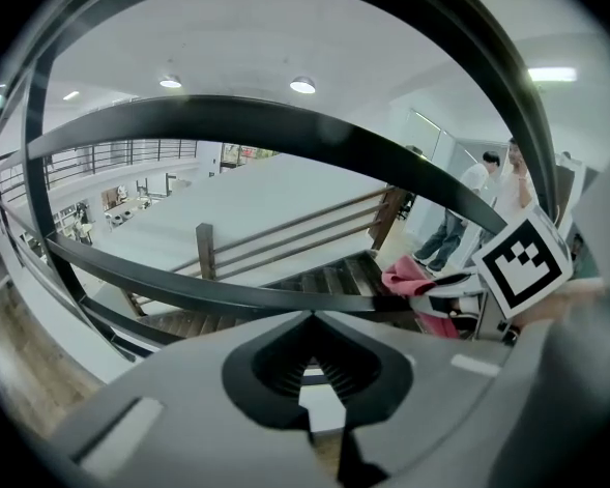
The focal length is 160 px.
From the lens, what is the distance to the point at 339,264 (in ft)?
5.484

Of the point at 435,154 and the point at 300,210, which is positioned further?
the point at 435,154

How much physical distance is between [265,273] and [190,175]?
7.181 metres

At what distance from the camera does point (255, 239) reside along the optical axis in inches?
62.28

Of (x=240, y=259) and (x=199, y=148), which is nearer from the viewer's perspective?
(x=240, y=259)

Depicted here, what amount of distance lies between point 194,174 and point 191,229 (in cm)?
651.0

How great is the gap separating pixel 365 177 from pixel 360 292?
1.068 metres

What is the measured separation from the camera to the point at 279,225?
5.063ft

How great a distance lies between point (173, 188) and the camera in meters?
5.695

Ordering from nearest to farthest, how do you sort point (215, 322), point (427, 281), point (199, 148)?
1. point (427, 281)
2. point (215, 322)
3. point (199, 148)

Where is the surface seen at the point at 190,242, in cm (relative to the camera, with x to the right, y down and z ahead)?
(-132.2, -0.1, 157.7)

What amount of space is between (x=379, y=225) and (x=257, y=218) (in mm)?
1272

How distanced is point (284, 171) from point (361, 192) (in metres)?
0.771

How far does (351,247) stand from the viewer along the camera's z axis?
1.684 metres

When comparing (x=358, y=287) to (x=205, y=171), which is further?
(x=205, y=171)

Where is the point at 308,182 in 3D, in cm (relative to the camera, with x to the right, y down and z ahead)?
(2.6, -56.4, 137.2)

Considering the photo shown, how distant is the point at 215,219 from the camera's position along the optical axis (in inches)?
58.28

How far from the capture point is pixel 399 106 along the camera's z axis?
1702 millimetres

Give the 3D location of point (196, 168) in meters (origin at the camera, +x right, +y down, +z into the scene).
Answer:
(-4.897, -3.326, 5.765)

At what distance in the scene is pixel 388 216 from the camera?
4.807 ft

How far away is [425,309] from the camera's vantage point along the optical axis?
0.155 meters

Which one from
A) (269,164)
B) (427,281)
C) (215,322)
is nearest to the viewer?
(427,281)

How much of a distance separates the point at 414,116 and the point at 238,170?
9.748ft
